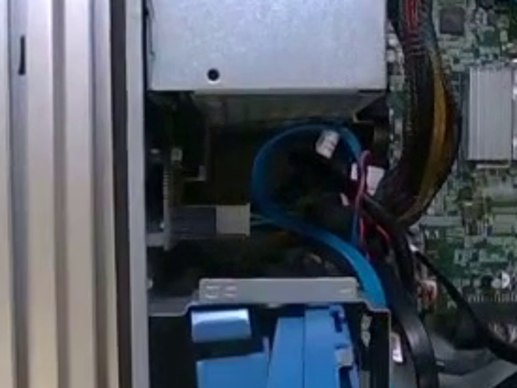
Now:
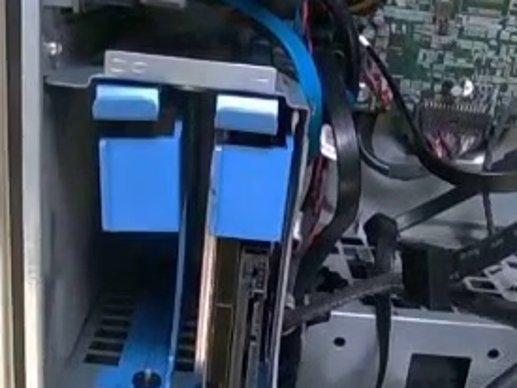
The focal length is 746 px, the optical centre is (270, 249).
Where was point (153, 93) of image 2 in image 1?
[244, 313]
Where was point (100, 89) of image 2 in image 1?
[195, 315]
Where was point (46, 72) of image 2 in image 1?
[148, 306]
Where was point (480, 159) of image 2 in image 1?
out of view
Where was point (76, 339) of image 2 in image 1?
out of view
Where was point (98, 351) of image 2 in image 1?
out of view
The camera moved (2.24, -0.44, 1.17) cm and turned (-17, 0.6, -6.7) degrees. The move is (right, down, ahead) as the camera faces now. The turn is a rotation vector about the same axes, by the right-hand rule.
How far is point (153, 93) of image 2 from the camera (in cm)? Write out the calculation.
In image 1: (244, 313)
Lens distortion: small
With the camera's turn undone = (244, 313) rotated by (17, -0.6, 6.7) degrees = (241, 86)
Disparity in x = 241 - 153 = 88 px
Pixels from centre = 241 - 270 = -29 px
Depth = (focal length * move right - pixels from centre * move ahead) / disparity = (746 * 2.24 - (-29) * 1.17) / 88 = (1671.04 - (-33.93)) / 88 = 1704.97 / 88 = 19.4 cm
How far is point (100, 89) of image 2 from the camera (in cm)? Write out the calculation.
In image 1: (195, 315)
Lens distortion: small
With the camera's turn undone = (195, 315) rotated by (17, -0.6, 6.7) degrees = (191, 82)
Disparity in x = 191 - 100 = 91 px
Pixels from centre = 191 - 270 = -79 px
Depth = (focal length * move right - pixels from centre * move ahead) / disparity = (746 * 2.24 - (-79) * 1.17) / 91 = (1671.04 - (-92.43)) / 91 = 1763.47 / 91 = 19.4 cm
